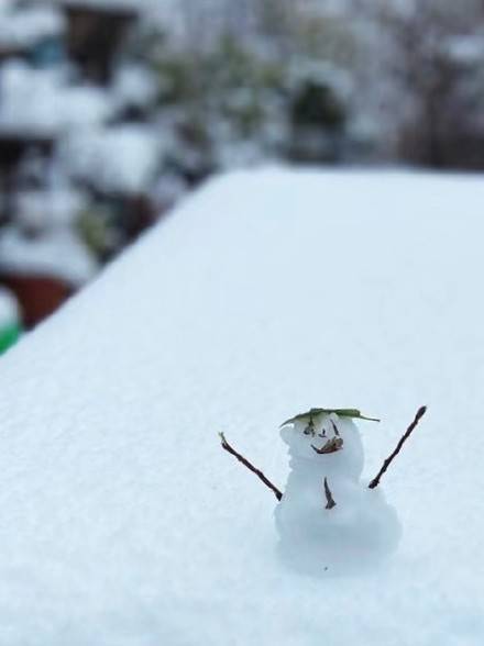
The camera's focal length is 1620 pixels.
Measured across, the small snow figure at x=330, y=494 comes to 6.5 cm.
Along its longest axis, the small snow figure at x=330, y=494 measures 10.4 cm.
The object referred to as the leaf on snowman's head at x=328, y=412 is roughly 6.0 cm long.
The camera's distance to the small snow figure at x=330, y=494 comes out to 100.4 cm.
